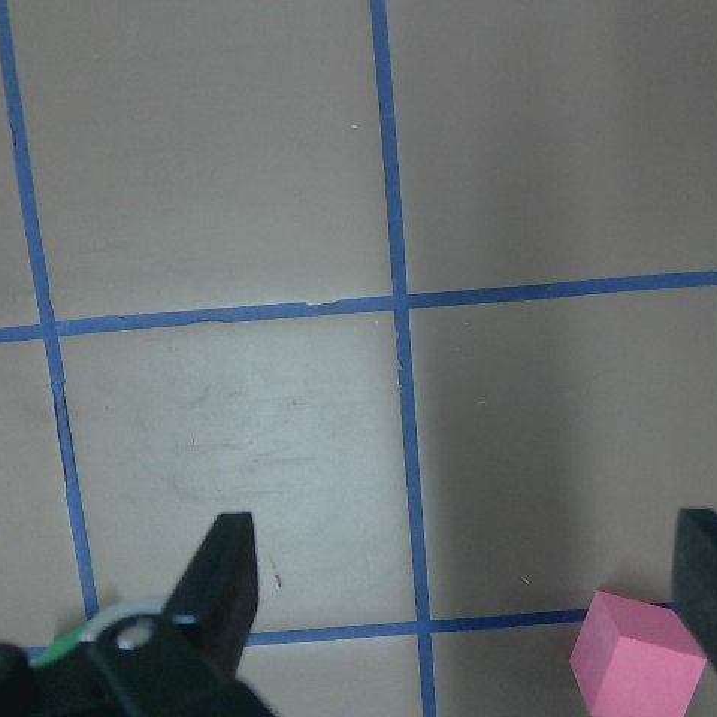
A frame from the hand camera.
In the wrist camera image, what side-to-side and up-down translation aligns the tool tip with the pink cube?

126 mm to the right, 214 mm down

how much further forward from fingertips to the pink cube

251 mm

